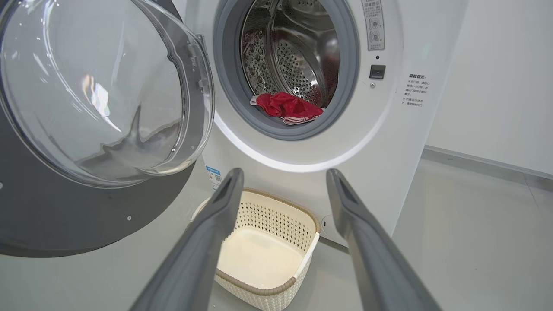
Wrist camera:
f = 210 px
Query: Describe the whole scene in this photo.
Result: A white front-loading washing machine stands with its round door swung open to the left, and a red cloth lies at the opening of its metal drum. An empty cream basket sits on the pale floor in front of it. Two grey gripper fingers reach in from the bottom of the view.
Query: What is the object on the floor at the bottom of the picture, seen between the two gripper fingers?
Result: It is an empty cream-coloured plastic basket with small holes in its sides.
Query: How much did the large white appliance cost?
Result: The photo can't tell us what the appliance cost.
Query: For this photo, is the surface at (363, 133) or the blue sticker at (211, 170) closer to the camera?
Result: surface at (363, 133)
